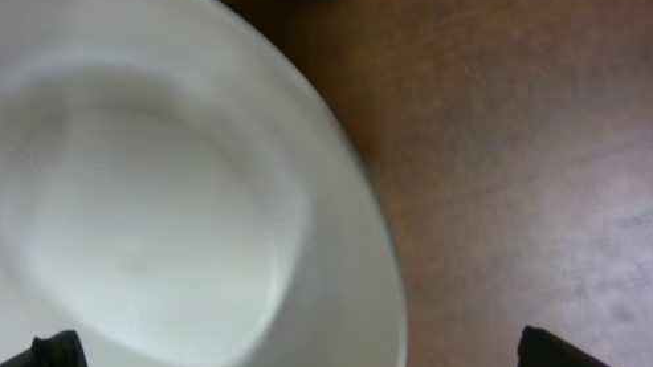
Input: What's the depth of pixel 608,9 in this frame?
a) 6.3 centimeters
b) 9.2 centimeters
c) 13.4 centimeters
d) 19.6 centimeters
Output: c
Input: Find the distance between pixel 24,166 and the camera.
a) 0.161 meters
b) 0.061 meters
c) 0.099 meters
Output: a
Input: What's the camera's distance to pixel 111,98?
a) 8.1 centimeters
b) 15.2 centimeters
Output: b
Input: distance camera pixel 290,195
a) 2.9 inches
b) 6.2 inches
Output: b
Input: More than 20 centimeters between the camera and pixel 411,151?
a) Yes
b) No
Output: b
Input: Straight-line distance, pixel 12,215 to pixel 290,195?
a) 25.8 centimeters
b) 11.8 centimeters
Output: b
